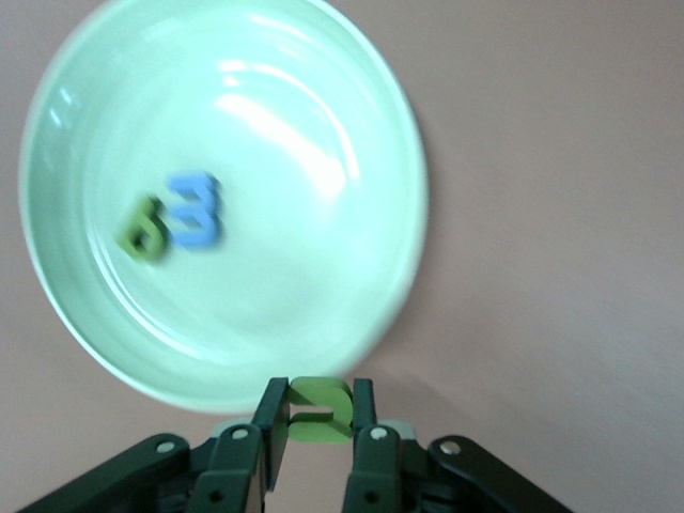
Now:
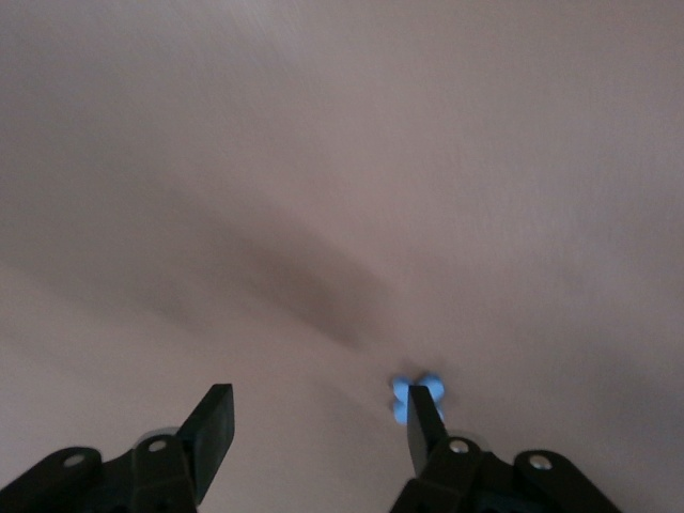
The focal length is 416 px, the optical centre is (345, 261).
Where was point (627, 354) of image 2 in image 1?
out of view
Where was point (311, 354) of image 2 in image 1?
out of view
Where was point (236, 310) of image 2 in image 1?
out of view
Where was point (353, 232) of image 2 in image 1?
out of view
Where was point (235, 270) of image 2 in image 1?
out of view
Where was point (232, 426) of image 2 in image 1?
on the gripper
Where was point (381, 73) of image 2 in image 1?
out of view
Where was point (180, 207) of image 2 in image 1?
out of view
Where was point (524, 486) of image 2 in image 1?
on the gripper
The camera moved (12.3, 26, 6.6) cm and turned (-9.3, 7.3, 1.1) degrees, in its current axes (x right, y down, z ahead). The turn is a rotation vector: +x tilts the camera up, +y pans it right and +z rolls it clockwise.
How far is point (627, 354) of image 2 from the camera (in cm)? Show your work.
In image 1: out of view, so can't triangulate
Depth ≈ 19.9 cm
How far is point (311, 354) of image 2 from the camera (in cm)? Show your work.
In image 1: out of view, so can't triangulate
Depth ≈ 20.9 cm
